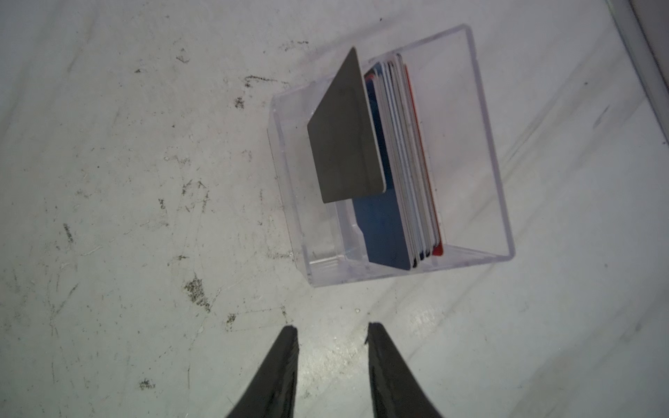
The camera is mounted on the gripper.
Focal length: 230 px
Q1. Determine which of the credit cards @ <401, 163> and the blue card @ <383, 232> is closer to the gripper's fingertips and name it.
A1. the blue card

Q2. The black card @ <344, 133> won't move. To reach it, does the blue card @ <383, 232> go up or down in the image?
A2. up

